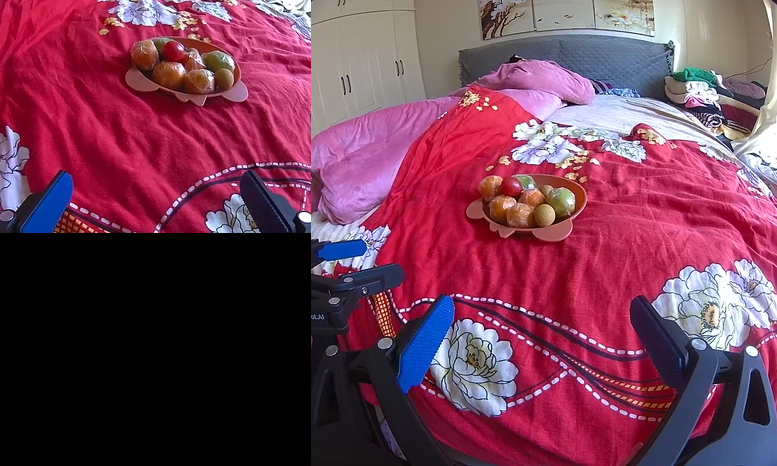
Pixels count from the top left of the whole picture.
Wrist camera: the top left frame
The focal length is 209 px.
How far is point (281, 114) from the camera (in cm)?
24.8
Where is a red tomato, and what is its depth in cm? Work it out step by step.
Pixel: (174, 51)
Endpoints: (162, 49), (186, 52)
Size in pixels = √((186 − 162)² + (52 − 49)²) = 24 px
True size ≈ 3.1 cm
Distance = focal length × true size / size in pixels = 209 × 3.1 / 24 = 27.0 cm
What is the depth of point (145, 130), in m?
0.216
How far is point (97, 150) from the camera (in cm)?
18.6
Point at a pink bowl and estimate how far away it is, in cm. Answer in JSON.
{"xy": [136, 76], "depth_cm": 25.4}
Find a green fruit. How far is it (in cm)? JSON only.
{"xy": [219, 62], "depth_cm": 26.7}
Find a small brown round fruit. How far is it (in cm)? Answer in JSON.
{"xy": [224, 78], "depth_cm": 25.0}
